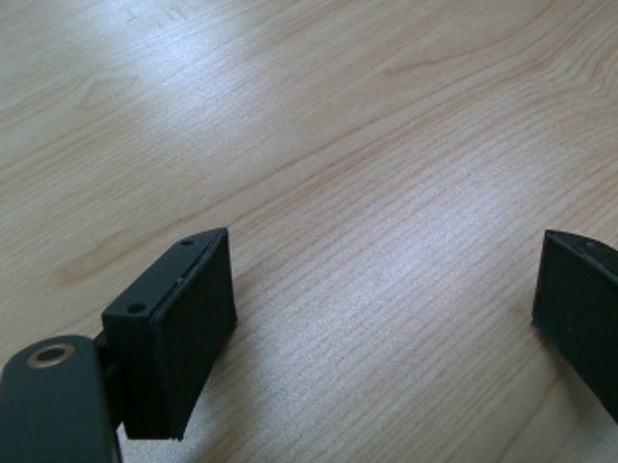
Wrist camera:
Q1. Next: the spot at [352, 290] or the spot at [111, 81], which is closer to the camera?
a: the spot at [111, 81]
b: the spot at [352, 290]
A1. b: the spot at [352, 290]

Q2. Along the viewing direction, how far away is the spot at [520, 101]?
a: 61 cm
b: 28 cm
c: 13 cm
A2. c: 13 cm

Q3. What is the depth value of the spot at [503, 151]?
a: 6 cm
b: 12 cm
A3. b: 12 cm

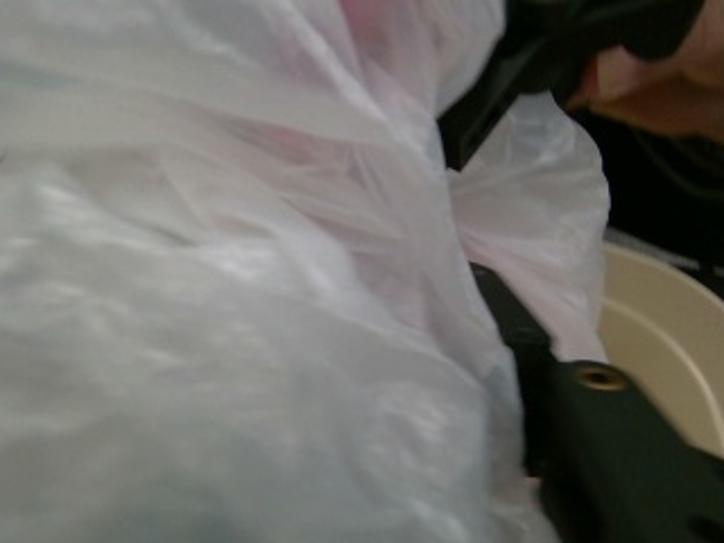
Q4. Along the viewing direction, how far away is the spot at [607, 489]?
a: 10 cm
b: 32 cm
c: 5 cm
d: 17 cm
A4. c: 5 cm

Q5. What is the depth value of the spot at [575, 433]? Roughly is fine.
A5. 6 cm.

